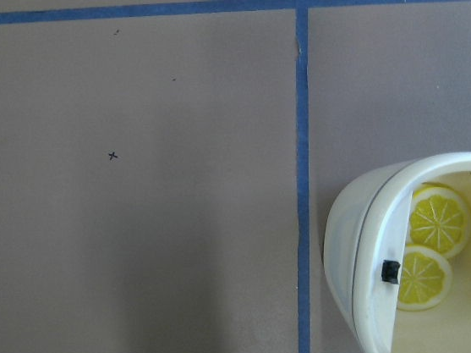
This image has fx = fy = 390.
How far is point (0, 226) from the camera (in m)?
0.36
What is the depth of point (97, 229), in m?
0.35
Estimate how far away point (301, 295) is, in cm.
34.5
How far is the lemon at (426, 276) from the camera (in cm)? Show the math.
True size ≈ 5.4 cm
Opposite edges: (422, 309), (430, 248)
Apparent size = √((430 − 422)² + (309 − 248)²) = 62 px
Depth = focal length × true size ÷ apparent size = 390 × 5.4 ÷ 62 = 34.0 cm
